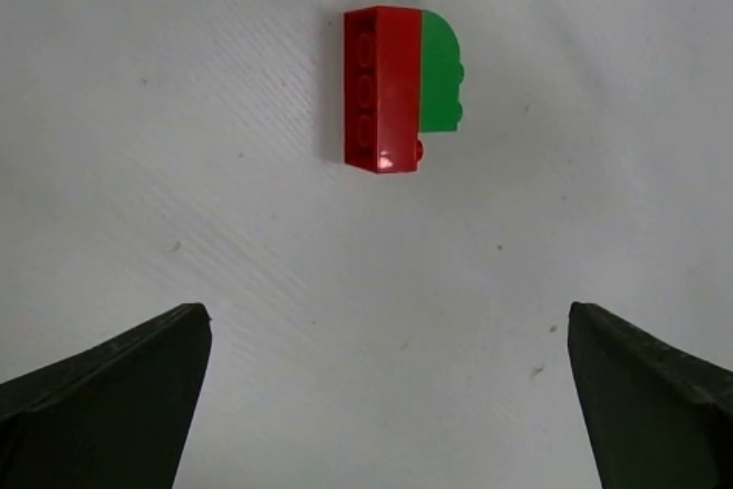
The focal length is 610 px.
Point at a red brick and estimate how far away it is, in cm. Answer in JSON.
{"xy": [382, 87], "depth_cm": 23.1}
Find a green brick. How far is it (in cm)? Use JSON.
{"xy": [441, 71], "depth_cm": 24.3}
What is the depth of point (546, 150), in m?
0.321
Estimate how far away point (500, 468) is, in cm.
36.4
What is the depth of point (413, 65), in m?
0.236
